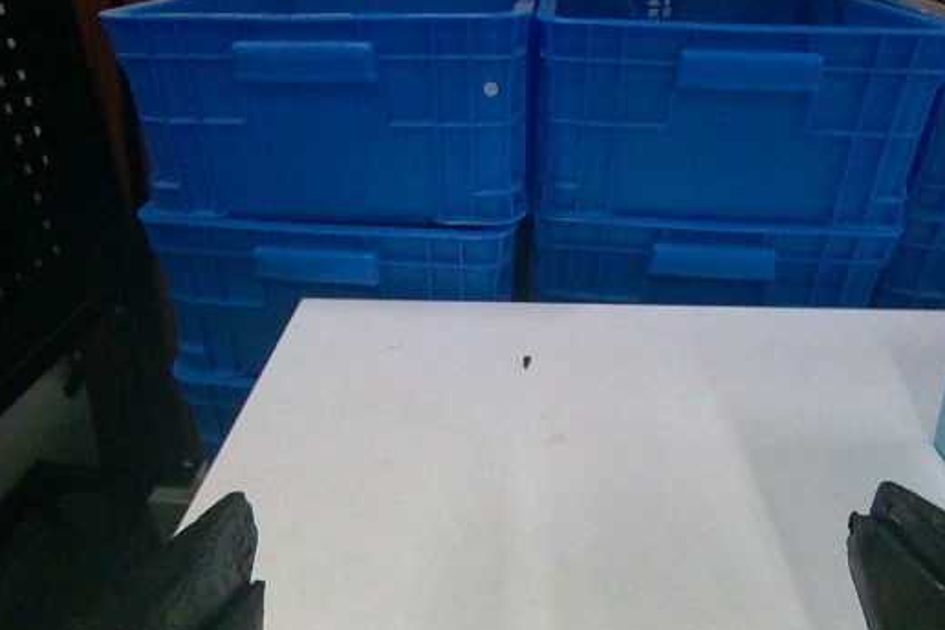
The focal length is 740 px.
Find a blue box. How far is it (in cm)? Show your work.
Pixel: (301, 96)
Endpoints: (134, 98), (524, 98)
Size in pixels = 524 - 134 = 390 px
True size ≈ 29.9 cm
Depth = focal length × true size / size in pixels = 740 × 29.9 / 390 = 56.7 cm
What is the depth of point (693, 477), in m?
0.427
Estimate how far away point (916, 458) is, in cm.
43.9
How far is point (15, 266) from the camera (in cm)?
86.1
